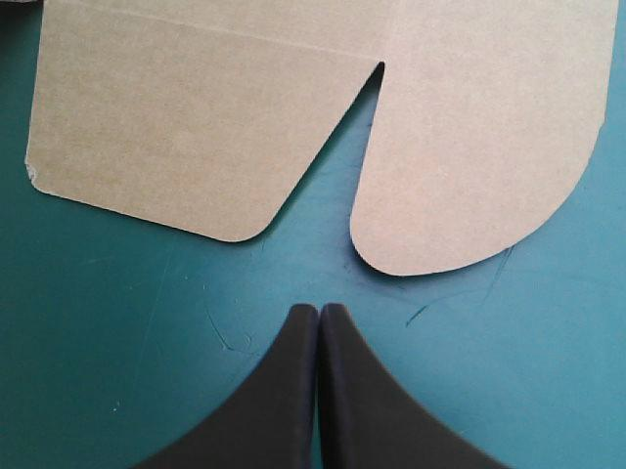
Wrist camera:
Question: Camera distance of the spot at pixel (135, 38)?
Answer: Depth: 8.4 inches.

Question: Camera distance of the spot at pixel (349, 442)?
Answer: Depth: 2.6 inches.

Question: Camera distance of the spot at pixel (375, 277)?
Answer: Depth: 7.4 inches.

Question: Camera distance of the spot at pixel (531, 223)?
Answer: Depth: 7.0 inches.

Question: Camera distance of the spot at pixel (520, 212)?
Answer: Depth: 7.0 inches.

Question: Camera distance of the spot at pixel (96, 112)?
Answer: Depth: 8.4 inches.

